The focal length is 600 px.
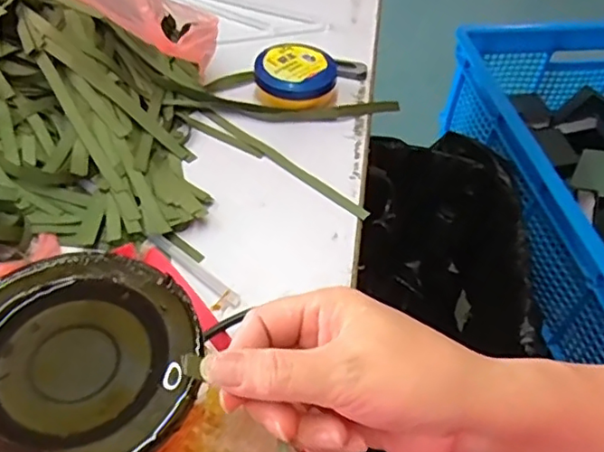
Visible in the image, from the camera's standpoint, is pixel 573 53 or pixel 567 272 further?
pixel 573 53

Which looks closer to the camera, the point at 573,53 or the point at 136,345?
the point at 136,345

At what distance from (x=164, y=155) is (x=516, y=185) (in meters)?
0.624

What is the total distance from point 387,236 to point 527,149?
11.54 inches

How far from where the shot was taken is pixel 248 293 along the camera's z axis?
403 mm

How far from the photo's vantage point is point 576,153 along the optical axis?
3.623ft

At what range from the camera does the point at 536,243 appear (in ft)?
2.931

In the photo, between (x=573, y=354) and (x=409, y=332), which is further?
(x=573, y=354)

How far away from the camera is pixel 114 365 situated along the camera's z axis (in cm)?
28.1

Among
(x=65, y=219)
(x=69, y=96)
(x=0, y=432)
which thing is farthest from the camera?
(x=69, y=96)

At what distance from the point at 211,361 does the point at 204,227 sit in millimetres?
187

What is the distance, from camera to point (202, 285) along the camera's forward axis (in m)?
0.406

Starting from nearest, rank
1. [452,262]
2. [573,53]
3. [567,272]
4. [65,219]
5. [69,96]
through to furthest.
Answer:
1. [65,219]
2. [69,96]
3. [567,272]
4. [452,262]
5. [573,53]

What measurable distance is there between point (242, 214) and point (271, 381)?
0.696ft

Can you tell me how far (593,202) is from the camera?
38.38 inches

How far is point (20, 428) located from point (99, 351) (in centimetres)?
4.7

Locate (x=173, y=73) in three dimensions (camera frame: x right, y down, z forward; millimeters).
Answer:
(-117, -139, 547)

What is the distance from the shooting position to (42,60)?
0.488 metres

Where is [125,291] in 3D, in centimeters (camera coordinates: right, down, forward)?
(-8.9, 3.3, 30.4)

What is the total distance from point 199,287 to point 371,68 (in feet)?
0.994

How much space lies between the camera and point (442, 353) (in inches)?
10.32

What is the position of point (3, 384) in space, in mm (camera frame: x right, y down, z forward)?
(-134, 71, 270)

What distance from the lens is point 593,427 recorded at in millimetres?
268
